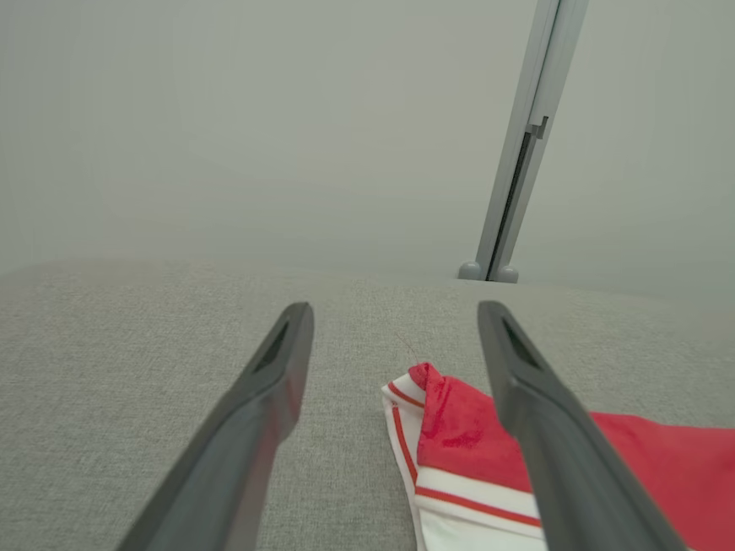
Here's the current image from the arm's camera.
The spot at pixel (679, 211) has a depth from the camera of 0.683 m.
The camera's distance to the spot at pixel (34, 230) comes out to 0.738 m.
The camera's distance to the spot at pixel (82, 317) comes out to 0.316 m.
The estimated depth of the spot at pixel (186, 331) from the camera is 0.303 m.
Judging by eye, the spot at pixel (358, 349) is 0.294 m from the camera.
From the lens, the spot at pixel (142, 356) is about 0.277 m away.
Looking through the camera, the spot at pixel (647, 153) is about 0.639 m away.
